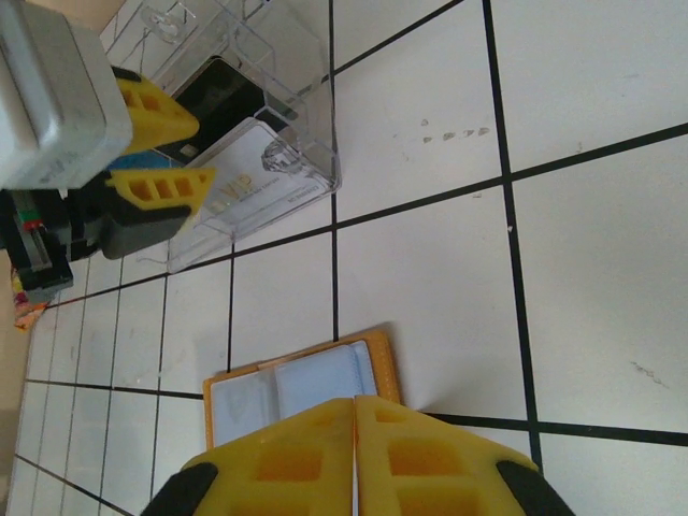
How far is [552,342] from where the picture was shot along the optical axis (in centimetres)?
15.9

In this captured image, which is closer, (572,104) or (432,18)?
(572,104)

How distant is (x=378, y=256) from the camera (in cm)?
21.9

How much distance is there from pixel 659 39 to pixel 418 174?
0.10m

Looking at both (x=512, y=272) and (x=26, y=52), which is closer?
(x=26, y=52)

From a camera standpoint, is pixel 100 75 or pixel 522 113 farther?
pixel 522 113

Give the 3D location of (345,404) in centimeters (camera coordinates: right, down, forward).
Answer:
(0.0, 2.8, 8.4)

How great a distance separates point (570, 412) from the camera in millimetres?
151

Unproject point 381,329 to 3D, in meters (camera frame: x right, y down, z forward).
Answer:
(0.019, 0.033, 0.211)

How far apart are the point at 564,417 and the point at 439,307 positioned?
65 millimetres

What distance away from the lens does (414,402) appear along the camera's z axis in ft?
0.63

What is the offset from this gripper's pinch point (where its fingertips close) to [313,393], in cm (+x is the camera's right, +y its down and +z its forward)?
(-1.8, 3.4, 12.7)

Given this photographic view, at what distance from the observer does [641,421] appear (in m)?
0.14

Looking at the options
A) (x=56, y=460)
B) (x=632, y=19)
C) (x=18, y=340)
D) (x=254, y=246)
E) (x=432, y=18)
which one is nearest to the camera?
(x=632, y=19)

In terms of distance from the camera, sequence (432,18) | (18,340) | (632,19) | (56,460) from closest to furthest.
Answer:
(632,19)
(432,18)
(56,460)
(18,340)

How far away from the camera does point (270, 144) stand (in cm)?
22.8

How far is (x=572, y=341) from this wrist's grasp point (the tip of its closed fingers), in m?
0.10

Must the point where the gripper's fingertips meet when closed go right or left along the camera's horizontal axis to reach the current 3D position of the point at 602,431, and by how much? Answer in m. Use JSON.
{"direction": "right", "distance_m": 0.087}

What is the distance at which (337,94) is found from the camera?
25.9cm

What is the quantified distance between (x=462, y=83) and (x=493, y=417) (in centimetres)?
15.1

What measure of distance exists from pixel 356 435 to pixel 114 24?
2.304ft

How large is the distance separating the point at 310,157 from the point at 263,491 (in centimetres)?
20.0

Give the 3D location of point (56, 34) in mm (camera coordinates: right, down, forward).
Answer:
(-82, -65, 121)

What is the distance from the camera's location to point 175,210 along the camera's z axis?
0.20m

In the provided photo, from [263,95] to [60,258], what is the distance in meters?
0.12

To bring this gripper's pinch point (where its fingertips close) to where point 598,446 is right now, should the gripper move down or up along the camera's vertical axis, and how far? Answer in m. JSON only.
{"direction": "down", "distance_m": 0.029}

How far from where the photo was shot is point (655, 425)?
135 mm
